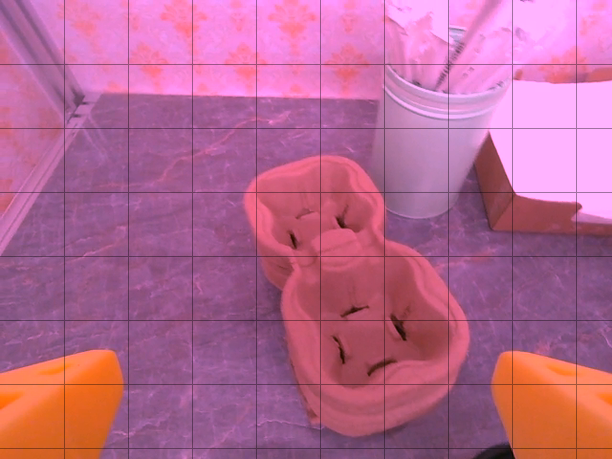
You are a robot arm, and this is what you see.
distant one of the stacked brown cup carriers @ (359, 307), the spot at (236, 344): the spot at (236, 344)
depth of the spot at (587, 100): 44.1 cm
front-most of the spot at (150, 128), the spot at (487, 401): the spot at (487, 401)
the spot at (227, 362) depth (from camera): 33.0 cm
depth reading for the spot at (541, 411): 7.7 cm
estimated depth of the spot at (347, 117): 50.7 cm
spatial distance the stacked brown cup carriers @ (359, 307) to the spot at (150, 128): 39.2 cm
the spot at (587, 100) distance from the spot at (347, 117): 28.4 cm
